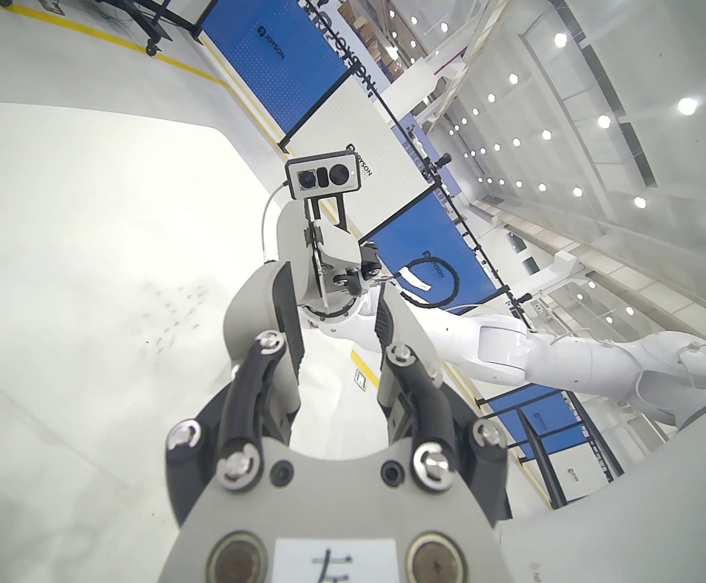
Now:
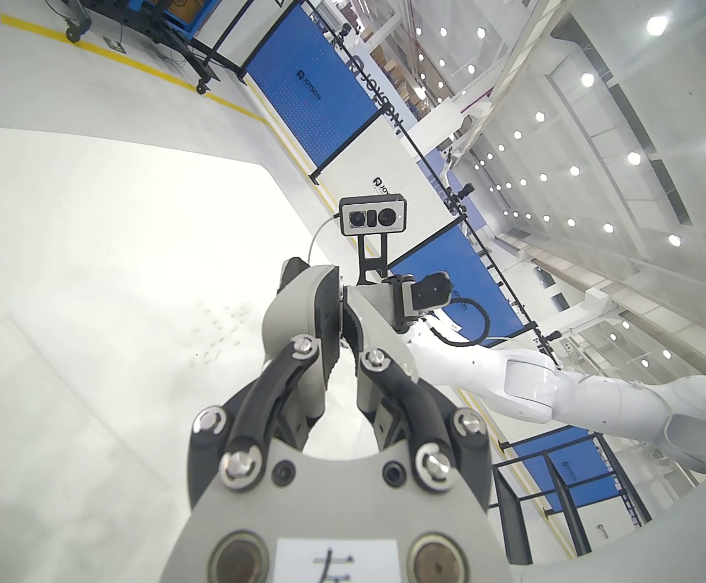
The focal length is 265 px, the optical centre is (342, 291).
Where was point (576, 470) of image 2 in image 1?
[546, 420]
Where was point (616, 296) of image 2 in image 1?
[584, 257]
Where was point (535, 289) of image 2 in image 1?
[508, 254]
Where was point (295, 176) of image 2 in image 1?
[263, 144]
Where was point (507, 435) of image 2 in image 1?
[482, 392]
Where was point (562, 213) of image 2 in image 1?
[534, 178]
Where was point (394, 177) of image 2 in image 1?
[367, 143]
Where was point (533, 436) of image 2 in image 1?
[506, 392]
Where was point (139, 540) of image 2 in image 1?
[97, 547]
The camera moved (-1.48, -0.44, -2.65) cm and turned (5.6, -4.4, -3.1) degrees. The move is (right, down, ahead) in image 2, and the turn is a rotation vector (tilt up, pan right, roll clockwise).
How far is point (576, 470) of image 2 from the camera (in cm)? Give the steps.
Match in image 1: (546, 420)
Lens distortion: too large to triangulate
Estimated depth ≈ 291.0 cm
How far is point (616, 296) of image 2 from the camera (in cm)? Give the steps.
Match in image 1: (584, 257)
Lens distortion: too large to triangulate
Estimated depth ≈ 451.4 cm
